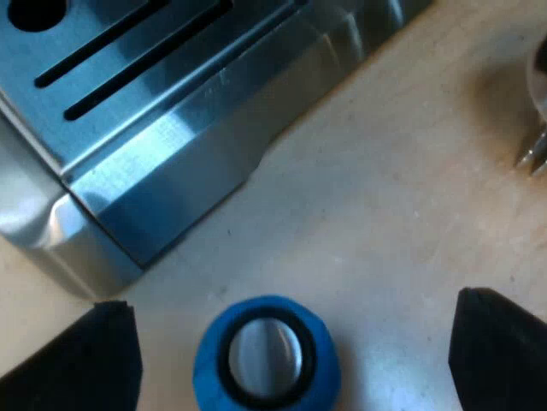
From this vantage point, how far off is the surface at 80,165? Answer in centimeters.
about 15.3cm

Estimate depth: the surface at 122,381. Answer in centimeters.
about 10.9cm

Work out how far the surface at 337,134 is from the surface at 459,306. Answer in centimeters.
about 12.2cm

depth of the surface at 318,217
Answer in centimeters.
about 21.0cm

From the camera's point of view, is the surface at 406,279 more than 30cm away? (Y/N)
N

